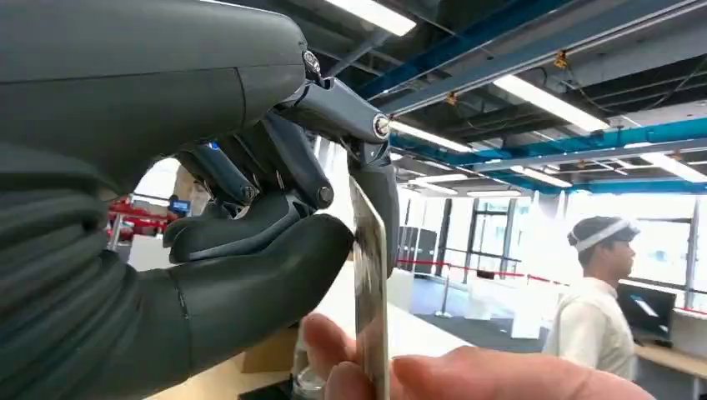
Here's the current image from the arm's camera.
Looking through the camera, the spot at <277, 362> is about 89.3 cm away.
